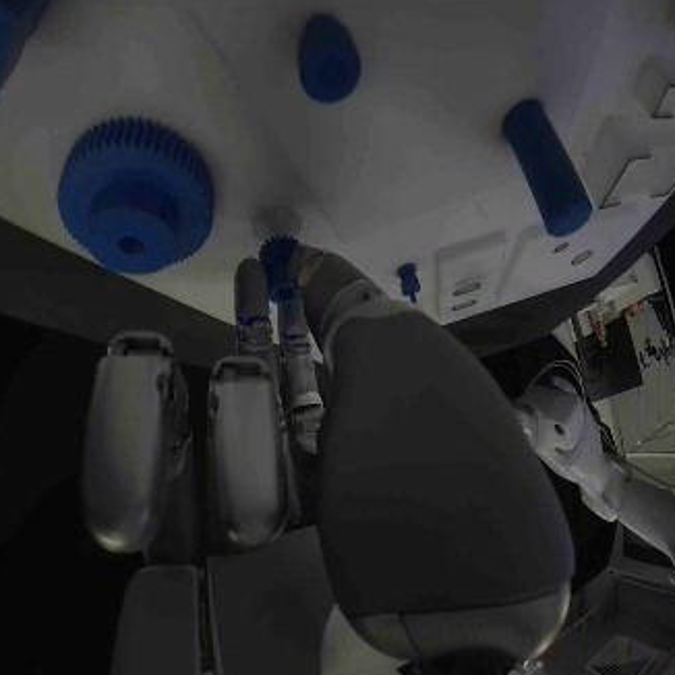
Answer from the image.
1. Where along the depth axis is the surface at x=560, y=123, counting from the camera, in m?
0.074m.
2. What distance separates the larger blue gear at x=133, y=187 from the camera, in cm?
7.3cm.
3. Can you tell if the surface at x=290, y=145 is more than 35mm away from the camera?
Yes.
